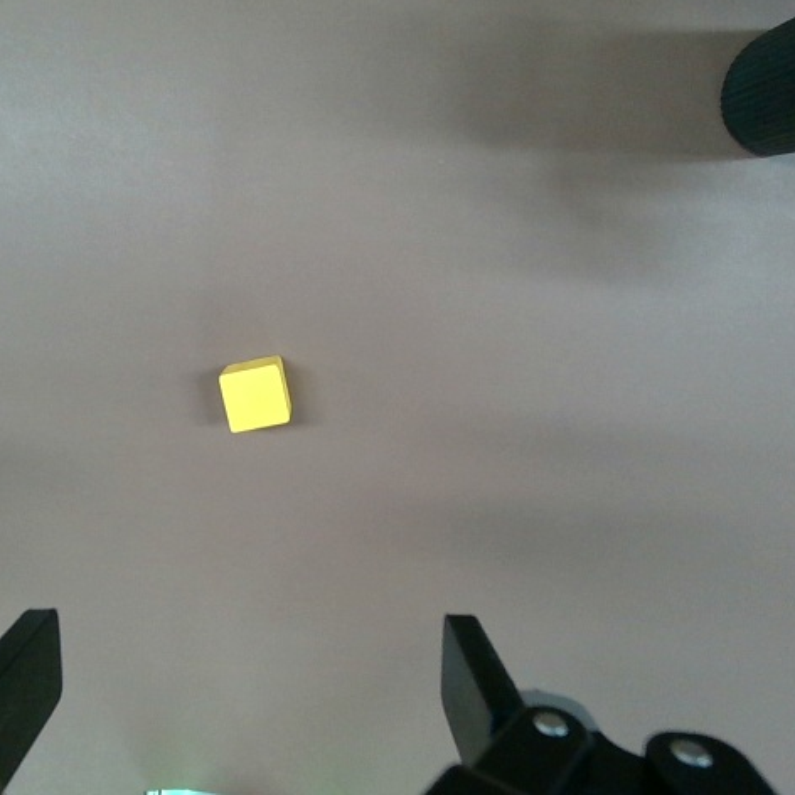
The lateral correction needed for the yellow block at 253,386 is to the left.
